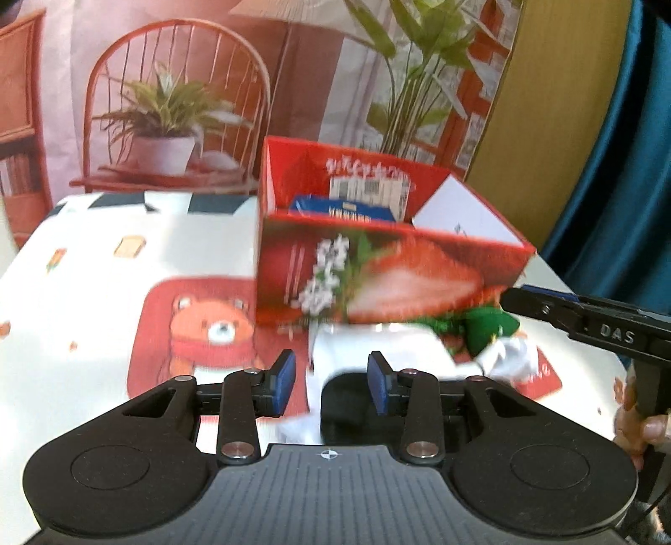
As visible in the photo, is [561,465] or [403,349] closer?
[561,465]

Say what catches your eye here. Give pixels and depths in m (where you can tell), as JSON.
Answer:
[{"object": "tabletop", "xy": [97, 289], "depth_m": 0.265}, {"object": "blue-and-white soft packet", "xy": [344, 210]}, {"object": "red carton", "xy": [390, 277], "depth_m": 0.276}]

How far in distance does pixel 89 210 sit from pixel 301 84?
44.1 centimetres

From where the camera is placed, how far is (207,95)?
48.3cm

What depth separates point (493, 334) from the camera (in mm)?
275

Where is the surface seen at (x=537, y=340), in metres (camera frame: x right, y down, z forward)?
(0.274, 0.081, 0.346)

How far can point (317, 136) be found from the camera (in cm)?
58.9

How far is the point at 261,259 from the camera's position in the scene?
24.6 centimetres

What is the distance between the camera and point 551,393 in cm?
27.4

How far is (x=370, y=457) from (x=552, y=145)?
2.694 ft

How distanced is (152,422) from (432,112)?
713 mm

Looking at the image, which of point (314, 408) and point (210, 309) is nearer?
point (314, 408)

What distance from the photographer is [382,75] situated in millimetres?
522

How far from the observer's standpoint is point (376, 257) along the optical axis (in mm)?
259

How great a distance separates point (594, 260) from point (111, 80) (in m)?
1.14

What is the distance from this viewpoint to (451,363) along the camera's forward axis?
0.896ft

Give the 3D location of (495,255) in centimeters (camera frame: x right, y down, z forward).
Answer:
(15.6, -2.3, 27.1)

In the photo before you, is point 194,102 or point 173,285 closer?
point 173,285
